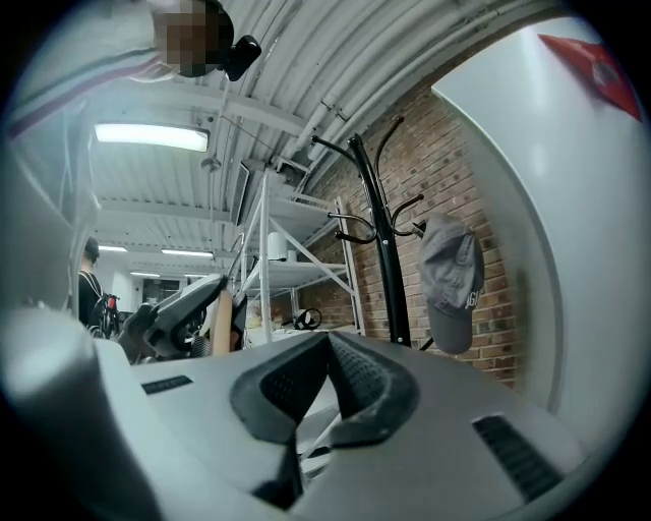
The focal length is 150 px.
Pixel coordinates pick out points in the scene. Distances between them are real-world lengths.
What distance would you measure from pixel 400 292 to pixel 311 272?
76.6cm

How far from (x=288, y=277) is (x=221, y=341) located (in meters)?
1.065

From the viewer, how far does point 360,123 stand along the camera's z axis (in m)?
1.067

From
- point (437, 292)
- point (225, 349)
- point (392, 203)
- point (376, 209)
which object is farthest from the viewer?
point (392, 203)

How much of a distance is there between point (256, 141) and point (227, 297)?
1912 millimetres

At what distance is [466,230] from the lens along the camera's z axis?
203 mm

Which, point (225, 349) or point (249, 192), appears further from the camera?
point (249, 192)

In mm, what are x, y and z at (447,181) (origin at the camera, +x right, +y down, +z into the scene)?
(624, -393, 628)

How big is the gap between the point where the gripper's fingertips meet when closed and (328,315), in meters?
1.365

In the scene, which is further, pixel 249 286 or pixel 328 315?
pixel 328 315

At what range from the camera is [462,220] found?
1.898 feet

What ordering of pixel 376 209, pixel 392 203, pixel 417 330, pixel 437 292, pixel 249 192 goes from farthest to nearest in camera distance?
1. pixel 249 192
2. pixel 392 203
3. pixel 417 330
4. pixel 376 209
5. pixel 437 292

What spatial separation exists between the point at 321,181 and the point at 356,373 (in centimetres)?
177.3

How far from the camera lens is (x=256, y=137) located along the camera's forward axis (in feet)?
4.310

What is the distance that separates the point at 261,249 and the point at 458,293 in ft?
2.456

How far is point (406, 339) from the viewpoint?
0.332 m

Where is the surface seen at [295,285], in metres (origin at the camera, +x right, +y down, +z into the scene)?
(-0.337, 0.303, 1.624)

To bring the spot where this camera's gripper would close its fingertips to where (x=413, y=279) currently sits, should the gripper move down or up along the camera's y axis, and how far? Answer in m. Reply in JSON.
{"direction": "down", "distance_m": 0.069}

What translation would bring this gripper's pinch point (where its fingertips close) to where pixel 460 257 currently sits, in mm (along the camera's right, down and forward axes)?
(234, -52, 106)

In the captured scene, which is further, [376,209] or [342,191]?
[342,191]

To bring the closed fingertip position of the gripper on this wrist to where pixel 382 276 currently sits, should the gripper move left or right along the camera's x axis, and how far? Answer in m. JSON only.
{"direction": "right", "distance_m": 0.155}

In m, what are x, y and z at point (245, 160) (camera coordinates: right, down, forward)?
(-0.902, -1.083, 1.427)

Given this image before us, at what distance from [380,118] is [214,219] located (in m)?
2.697

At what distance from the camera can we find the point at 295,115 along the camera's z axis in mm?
1169

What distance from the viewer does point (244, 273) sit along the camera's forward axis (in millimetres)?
1471

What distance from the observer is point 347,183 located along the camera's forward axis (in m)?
1.269

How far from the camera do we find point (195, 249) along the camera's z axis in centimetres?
301.1
